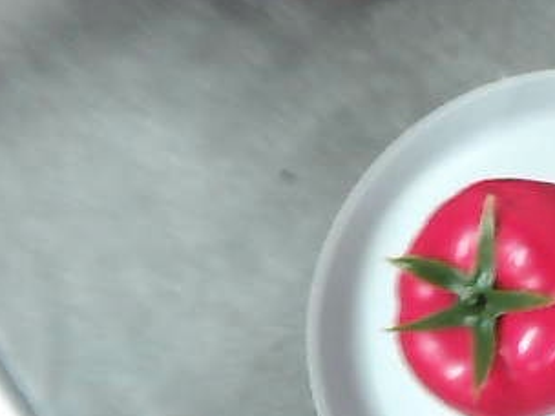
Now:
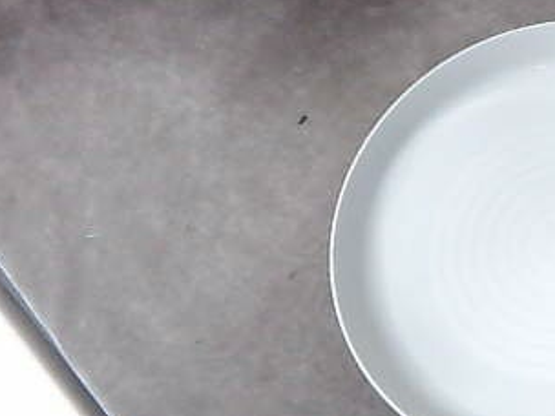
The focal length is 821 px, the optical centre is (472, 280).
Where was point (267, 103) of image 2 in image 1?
[250, 158]
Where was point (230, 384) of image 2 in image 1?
out of view
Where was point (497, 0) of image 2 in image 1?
[488, 42]
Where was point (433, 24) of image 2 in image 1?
[421, 70]
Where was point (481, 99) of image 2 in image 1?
[469, 155]
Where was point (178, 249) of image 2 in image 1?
[161, 317]
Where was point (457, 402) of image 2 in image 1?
out of view
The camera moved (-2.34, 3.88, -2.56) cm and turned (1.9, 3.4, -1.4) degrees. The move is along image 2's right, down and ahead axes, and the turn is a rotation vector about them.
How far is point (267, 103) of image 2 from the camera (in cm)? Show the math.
Match in image 1: (250, 158)
Lens distortion: small
With the camera's turn undone = (250, 158) rotated by (-1.9, -3.4, 1.4) degrees = (201, 178)
Shift in y = 178 - 103 = 75 px
Pixels from centre = 178 - 280 = -102 px
Depth = (focal length * move down - pixels from centre * move ahead) / shift = (821 * 3.88 - (-102) * (-2.56)) / 75 = (3185.48 - 261.12) / 75 = 2924.36 / 75 = 39.0 cm
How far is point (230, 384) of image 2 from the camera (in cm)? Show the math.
Match in image 1: out of view, so can't triangulate
Depth: about 34.9 cm
